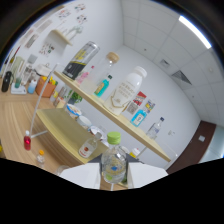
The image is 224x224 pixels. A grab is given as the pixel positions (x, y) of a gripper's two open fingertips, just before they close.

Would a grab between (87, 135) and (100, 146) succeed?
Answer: Yes

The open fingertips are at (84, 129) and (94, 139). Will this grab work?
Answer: No

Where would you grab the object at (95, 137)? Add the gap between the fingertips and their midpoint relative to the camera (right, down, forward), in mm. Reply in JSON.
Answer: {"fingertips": [[88, 136], [99, 146]], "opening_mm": 44, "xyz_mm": [-53, 84, 241]}

